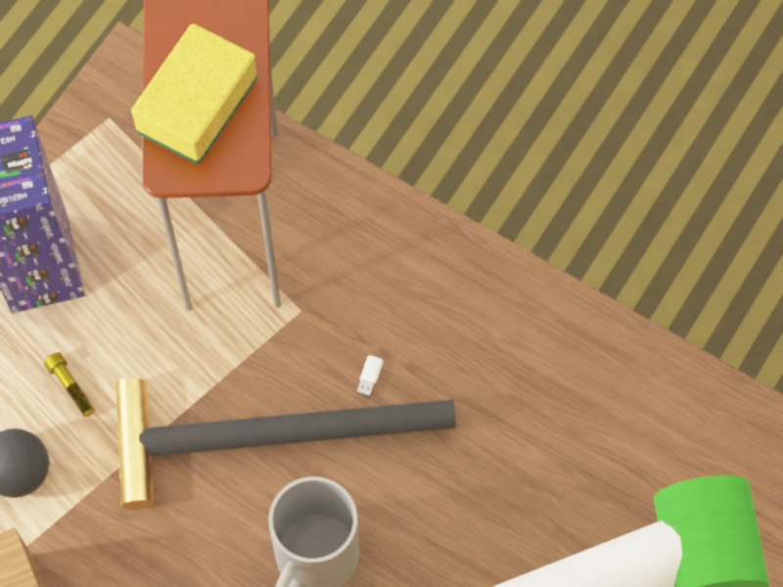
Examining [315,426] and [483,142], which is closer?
[315,426]

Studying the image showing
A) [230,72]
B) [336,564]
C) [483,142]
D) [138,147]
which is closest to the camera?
[230,72]

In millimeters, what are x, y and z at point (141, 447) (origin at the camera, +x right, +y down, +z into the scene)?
(-213, 131, 1687)

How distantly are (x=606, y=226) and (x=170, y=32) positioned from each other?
134.0cm

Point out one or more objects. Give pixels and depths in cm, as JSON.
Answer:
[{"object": "hammer", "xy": [249, 432], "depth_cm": 169.2}, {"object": "sponge", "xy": [195, 94], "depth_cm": 148.9}]

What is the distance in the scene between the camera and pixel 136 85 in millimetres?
1851

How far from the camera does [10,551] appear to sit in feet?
5.23

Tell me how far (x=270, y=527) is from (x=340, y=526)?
0.12 metres

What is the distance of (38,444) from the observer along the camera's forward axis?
1.67 metres

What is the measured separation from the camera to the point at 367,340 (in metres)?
1.75

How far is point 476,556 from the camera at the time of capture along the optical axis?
1676 mm

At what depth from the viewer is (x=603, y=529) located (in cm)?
168.5

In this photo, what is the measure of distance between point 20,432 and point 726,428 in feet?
1.99

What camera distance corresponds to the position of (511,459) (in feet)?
5.61

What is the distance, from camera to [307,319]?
176.0cm

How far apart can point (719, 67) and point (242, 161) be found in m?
1.53

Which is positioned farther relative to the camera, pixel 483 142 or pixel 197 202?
pixel 483 142

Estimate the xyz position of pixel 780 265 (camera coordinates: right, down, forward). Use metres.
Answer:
(0.546, -0.039, 2.778)
